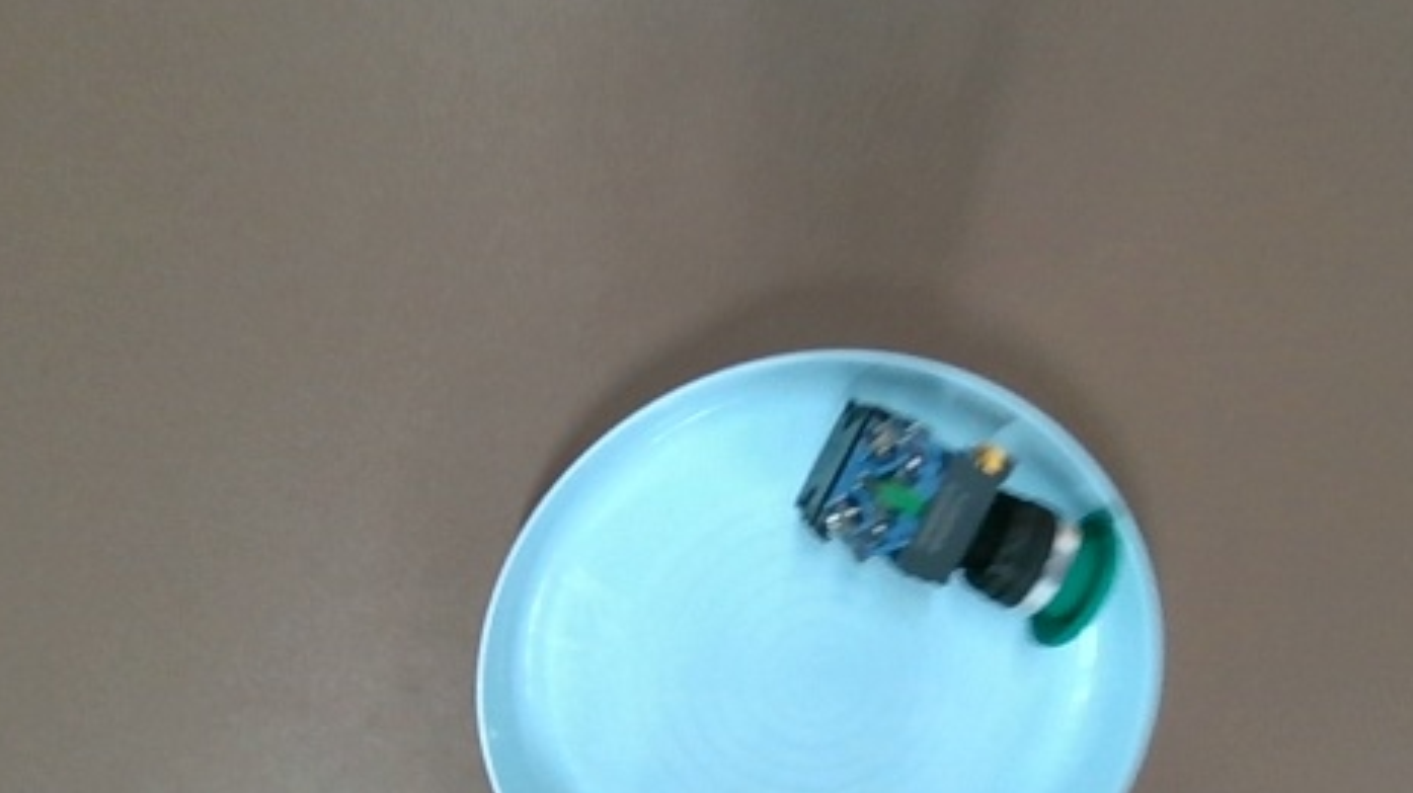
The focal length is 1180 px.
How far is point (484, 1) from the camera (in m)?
0.277
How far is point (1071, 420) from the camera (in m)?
0.323
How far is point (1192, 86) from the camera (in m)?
0.299
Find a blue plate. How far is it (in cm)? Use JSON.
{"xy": [697, 663], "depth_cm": 32.9}
